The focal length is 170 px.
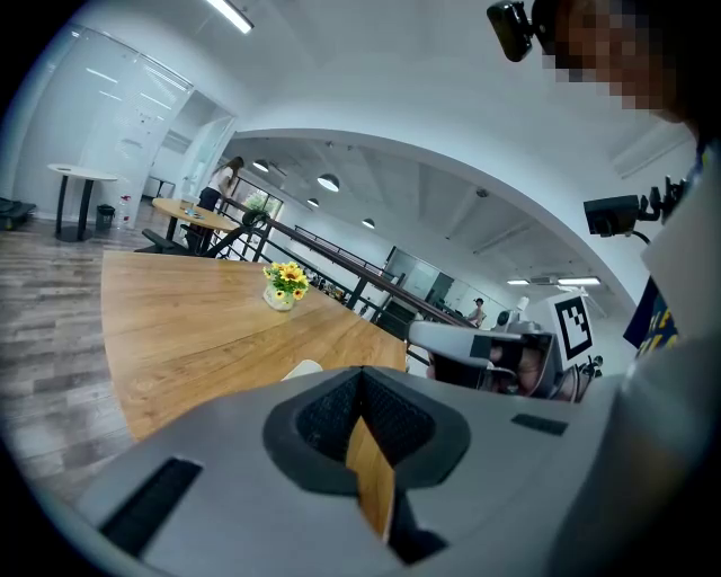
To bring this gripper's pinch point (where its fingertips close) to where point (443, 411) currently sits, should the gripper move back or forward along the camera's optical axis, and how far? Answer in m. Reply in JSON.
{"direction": "back", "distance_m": 0.052}

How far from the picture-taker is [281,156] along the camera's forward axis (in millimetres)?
3917

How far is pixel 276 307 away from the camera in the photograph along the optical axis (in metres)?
0.586

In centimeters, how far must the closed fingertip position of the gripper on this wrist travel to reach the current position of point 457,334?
7.5

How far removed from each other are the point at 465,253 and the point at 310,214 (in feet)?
18.928

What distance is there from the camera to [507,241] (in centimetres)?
346.3

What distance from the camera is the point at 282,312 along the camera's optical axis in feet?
1.951

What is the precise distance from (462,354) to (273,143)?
566.1 cm

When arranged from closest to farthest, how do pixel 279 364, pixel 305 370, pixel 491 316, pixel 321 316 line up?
pixel 305 370
pixel 279 364
pixel 321 316
pixel 491 316

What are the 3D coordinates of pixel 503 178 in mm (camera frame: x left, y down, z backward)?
(-1066, -794, -913)

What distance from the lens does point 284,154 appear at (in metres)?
3.914

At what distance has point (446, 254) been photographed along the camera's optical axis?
5231mm

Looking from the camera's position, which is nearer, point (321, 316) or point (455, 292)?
point (321, 316)

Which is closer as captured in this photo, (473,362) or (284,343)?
(473,362)

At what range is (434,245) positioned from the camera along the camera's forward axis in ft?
17.404

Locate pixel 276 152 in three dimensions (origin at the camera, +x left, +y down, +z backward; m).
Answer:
(2.324, -3.731, -3.777)

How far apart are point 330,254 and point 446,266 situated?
498.3 cm

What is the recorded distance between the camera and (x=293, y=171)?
15.052 ft

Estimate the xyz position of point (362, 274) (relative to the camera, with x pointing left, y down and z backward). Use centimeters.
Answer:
(-2.1, -8.5, -130.3)

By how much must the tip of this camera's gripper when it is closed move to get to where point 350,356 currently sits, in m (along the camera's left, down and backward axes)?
(0.037, 0.194, -0.451)

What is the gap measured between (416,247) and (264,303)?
552.5 cm

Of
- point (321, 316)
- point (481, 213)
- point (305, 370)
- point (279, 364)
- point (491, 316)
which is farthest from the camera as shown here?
point (491, 316)

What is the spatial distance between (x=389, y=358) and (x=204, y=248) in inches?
75.75

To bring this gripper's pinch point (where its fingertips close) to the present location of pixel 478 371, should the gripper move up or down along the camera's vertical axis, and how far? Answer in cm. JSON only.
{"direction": "down", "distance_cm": 2.5}

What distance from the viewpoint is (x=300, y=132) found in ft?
5.067

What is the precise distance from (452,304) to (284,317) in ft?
19.363
